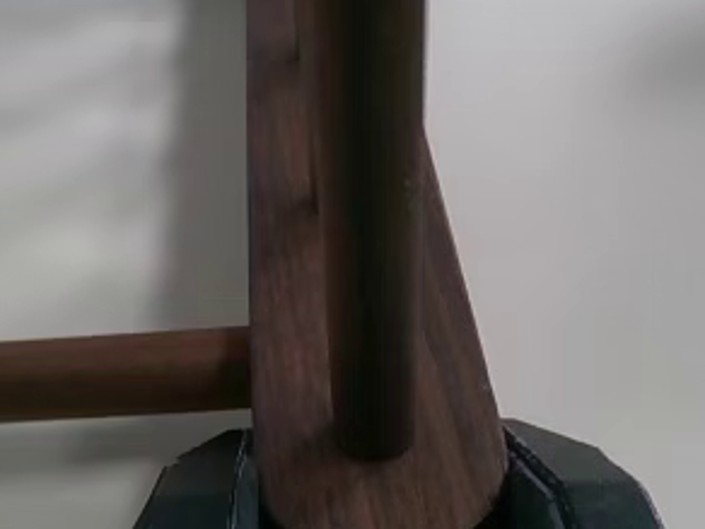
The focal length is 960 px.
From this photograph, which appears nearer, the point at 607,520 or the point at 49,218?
the point at 607,520

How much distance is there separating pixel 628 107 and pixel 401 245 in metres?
0.119

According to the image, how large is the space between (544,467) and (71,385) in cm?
5.1

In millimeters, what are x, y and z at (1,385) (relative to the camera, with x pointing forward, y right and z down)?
(101, -38, 13)

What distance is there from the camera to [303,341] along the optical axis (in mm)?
97

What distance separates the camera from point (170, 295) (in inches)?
5.55

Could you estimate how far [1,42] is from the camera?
21.0 centimetres

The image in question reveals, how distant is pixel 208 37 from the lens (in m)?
0.207

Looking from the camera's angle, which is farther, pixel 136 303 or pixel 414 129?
pixel 136 303

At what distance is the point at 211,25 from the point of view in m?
0.211

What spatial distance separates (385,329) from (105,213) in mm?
93

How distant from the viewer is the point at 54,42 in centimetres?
20.9

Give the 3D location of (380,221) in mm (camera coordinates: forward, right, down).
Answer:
(70, 2, -3)

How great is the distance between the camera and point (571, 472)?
0.262 feet

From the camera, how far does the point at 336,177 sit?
68mm

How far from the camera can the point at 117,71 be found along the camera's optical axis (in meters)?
0.196

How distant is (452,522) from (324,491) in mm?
11

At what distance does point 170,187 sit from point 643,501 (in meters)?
0.109

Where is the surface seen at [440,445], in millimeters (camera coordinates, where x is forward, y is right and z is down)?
(87, 8, 17)
